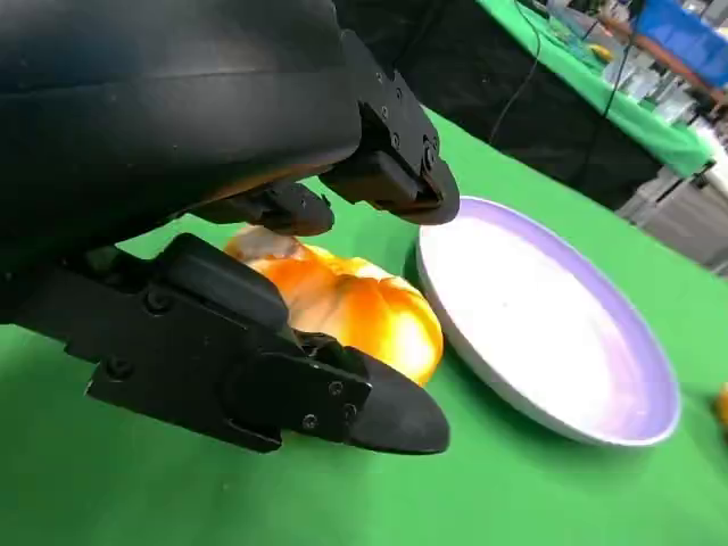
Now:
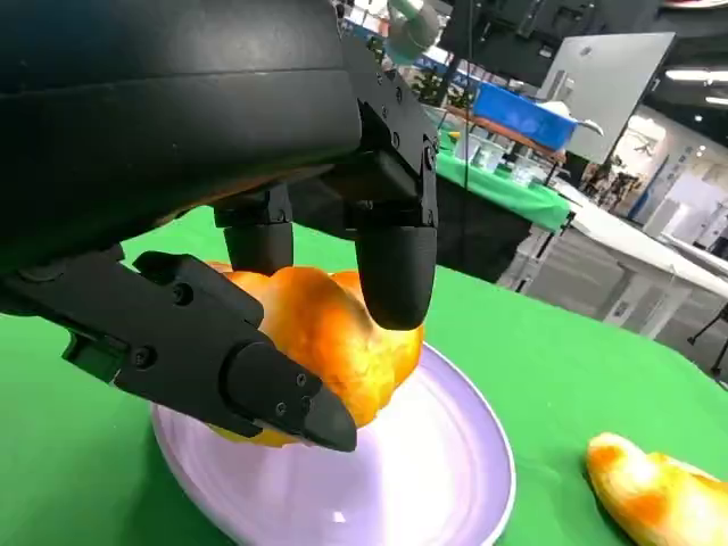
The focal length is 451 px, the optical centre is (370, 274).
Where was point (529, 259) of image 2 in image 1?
[647, 202]
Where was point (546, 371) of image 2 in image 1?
[679, 317]
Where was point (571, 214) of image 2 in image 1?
[709, 163]
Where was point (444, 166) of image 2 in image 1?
[589, 88]
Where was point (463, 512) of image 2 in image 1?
[631, 413]
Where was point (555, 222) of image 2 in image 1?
[689, 168]
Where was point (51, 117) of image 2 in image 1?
on the gripper
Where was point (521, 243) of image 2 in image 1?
[644, 184]
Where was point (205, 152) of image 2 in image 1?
on the gripper
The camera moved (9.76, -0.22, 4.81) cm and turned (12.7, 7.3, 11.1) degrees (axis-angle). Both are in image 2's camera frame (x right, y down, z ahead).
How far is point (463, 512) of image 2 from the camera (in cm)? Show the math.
In image 1: (631, 413)
Lens distortion: small
With the camera's turn undone = (631, 413) rotated by (-12.7, -7.3, -11.1) degrees = (608, 467)
Shift in x = 608 - 463 = 145 px
Pixels from centre = 608 - 370 = 238 px
Depth = (focal length * move right - pixels from centre * move ahead) / shift = (451 * 9.76 - 238 * 4.81) / 145 = (4401.76 - 1144.78) / 145 = 3256.98 / 145 = 22.5 cm
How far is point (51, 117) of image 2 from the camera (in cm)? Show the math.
In image 1: it moves with the camera, so can't triangulate
Depth by eye: about 5.2 cm
